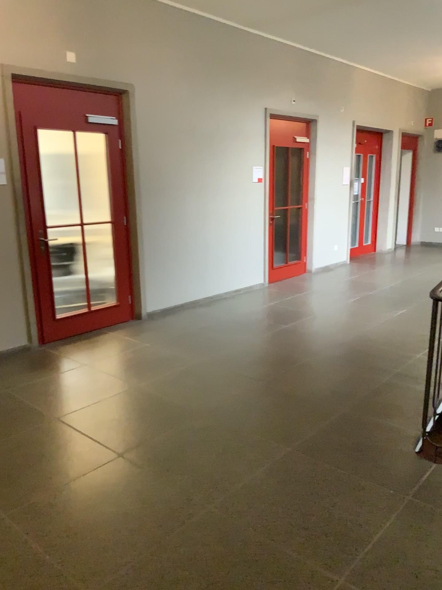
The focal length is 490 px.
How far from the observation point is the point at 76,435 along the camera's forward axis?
2.97 meters

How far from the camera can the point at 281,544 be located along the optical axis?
207 cm

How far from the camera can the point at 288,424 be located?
311 cm

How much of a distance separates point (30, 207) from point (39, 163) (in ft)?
1.39

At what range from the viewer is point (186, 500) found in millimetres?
2365

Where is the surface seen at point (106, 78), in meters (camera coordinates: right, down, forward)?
(-1.11, -2.05, 4.77)

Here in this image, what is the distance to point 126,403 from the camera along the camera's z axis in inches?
134

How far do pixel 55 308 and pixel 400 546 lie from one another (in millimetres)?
3746

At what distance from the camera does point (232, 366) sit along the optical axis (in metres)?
4.10

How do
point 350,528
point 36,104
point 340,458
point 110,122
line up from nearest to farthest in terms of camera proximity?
1. point 350,528
2. point 340,458
3. point 36,104
4. point 110,122

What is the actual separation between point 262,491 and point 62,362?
7.92ft

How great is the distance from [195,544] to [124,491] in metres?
0.52

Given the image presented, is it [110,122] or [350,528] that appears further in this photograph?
[110,122]

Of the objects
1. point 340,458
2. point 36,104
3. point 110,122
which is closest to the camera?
point 340,458

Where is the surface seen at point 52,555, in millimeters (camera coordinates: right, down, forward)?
(-690, 1102, 2023)

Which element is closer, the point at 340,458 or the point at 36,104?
the point at 340,458

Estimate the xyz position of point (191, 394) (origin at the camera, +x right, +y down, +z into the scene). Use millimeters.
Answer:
(-211, 768, 3566)

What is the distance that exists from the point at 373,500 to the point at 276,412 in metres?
1.01

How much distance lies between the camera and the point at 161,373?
396 cm

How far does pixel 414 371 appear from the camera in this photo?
391cm

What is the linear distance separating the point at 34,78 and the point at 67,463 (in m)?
3.28

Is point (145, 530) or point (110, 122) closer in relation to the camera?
point (145, 530)

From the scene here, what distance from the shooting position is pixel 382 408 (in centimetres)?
331
